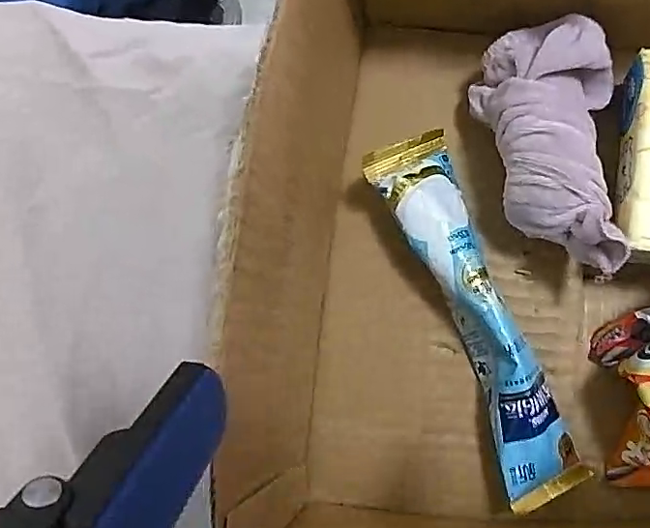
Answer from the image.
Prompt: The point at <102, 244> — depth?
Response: About 30.2 cm.

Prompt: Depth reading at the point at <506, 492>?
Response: About 24.7 cm.

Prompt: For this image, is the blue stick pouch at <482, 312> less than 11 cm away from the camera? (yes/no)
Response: No.

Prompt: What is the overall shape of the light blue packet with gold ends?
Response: Long and narrow

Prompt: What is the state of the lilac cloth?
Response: Rolled into a bundle

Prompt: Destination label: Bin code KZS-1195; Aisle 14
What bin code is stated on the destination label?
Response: KZS-1195

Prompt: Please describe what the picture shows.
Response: The picture shows a cardboard box holding a light blue packet with gold ends, a bundled lilac cloth and other partly visible packaged items, with a white surface and a blue and black gripper part to the left.

